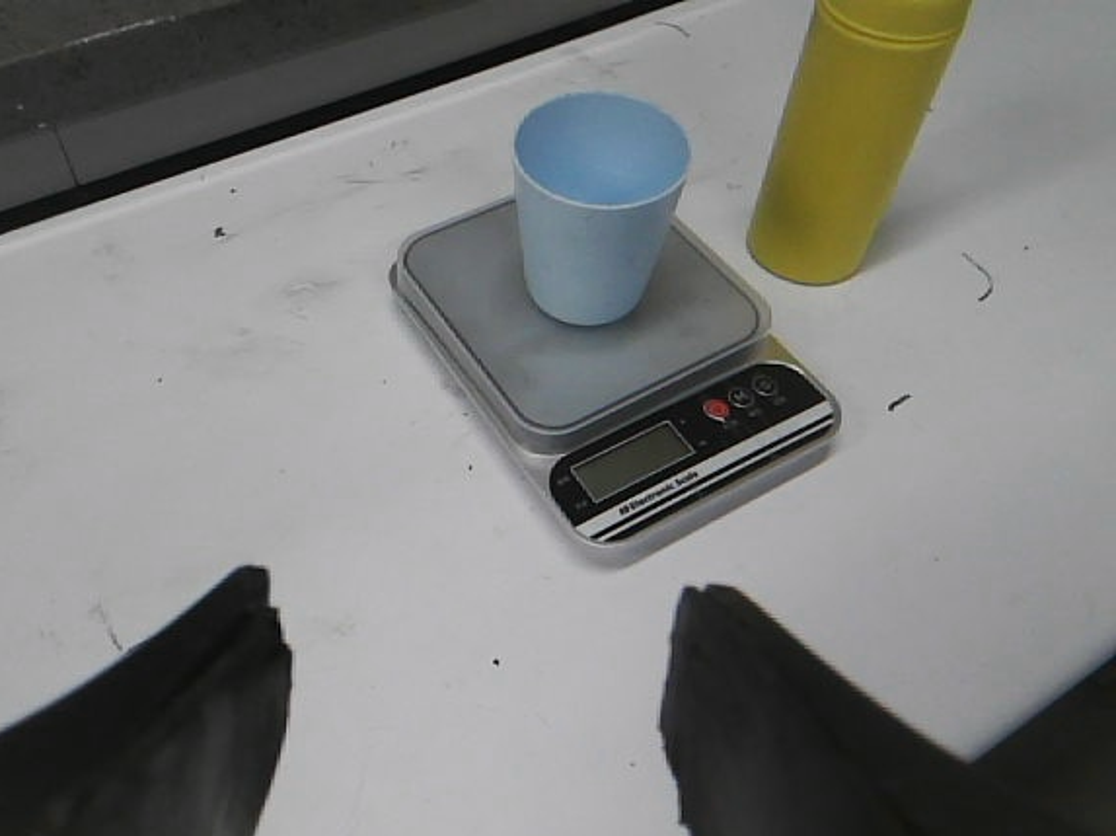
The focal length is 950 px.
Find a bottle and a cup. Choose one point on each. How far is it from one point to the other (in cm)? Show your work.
Bottle: pixel (875, 57), depth ~ 41.5 cm
Cup: pixel (602, 156), depth ~ 43.6 cm
Gap across the image ~ 12.0 cm
Depth gap = 43.6 - 41.5 = 2.1 cm
Distance = sqrt(gap across the image**2 + depth gap**2) = sqrt(12.0**2 + 2.1**2) = 12.2 cm
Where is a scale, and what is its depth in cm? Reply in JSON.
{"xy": [655, 419], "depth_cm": 43.6}
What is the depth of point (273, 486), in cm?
44.0
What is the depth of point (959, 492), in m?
0.441
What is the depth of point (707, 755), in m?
0.107
